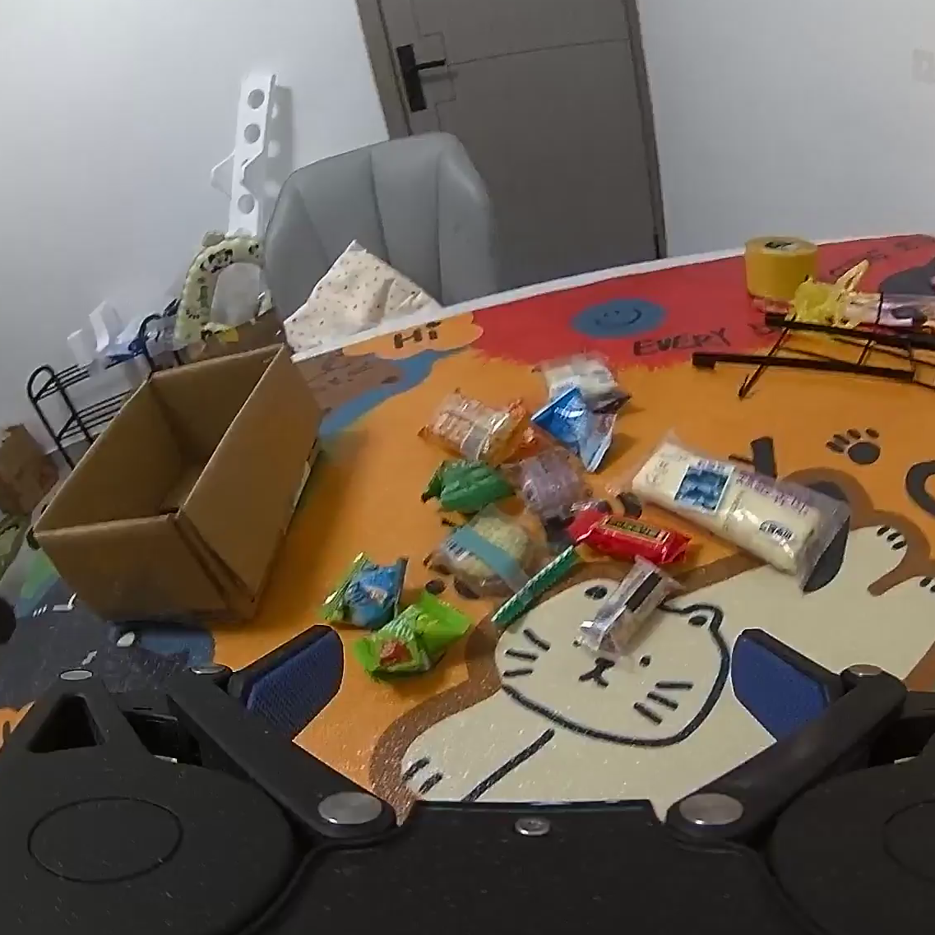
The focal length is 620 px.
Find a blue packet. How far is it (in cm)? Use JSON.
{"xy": [567, 419], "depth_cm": 43.2}
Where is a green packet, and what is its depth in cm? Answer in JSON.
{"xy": [412, 641], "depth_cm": 30.9}
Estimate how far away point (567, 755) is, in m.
0.27
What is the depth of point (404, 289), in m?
1.13
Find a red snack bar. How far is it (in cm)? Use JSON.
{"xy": [622, 538], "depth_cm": 34.9}
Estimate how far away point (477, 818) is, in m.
0.06
